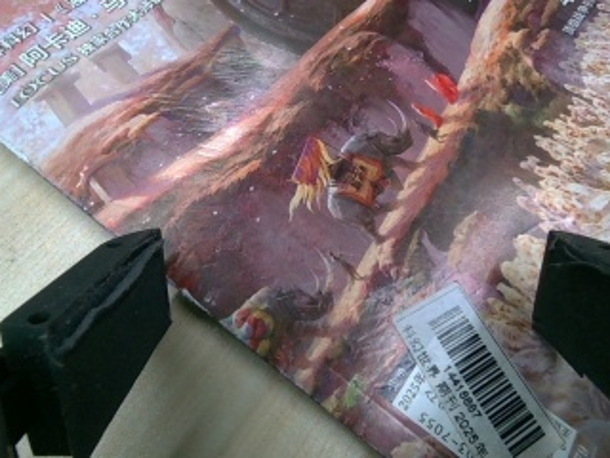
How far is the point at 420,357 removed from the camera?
0.309ft

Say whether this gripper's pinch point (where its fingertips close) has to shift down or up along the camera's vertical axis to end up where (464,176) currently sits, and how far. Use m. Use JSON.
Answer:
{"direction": "up", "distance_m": 0.022}

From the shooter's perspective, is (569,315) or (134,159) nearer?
(569,315)

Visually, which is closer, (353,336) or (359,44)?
(353,336)

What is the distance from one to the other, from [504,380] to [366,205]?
5.3cm

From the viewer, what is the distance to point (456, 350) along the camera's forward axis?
9.5 centimetres

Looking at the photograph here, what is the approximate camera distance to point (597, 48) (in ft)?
0.44

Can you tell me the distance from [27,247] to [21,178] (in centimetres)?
2.1

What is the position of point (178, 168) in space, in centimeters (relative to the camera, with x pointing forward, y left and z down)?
(11.0, 3.3, -1.6)

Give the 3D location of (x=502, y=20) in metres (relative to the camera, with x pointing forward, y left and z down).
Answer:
(0.137, -0.067, -0.071)

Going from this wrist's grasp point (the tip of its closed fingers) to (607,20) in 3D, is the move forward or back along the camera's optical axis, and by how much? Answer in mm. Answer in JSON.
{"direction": "forward", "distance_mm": 30}

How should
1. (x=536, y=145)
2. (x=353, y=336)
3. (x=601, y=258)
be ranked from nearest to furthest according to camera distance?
(x=601, y=258) → (x=353, y=336) → (x=536, y=145)

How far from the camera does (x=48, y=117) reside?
0.374 feet

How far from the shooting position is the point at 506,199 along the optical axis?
0.361 ft

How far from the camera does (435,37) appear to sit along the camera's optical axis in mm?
132

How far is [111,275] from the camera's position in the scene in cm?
7.0

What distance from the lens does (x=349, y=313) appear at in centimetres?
9.7

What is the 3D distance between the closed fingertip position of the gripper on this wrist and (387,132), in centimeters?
3.7

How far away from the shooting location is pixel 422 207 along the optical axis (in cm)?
10.8

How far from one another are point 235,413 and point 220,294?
27mm

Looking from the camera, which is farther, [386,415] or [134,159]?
[134,159]

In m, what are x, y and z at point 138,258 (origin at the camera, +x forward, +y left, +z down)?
(0.077, 0.031, 0.005)

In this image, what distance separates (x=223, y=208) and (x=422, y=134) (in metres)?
0.06

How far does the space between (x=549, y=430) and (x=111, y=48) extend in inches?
6.01

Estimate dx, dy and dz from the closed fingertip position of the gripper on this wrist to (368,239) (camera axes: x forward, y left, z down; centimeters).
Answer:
(-0.9, -0.3, -0.5)

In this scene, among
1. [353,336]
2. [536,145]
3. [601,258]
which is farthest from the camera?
[536,145]

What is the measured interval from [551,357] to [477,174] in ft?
0.16
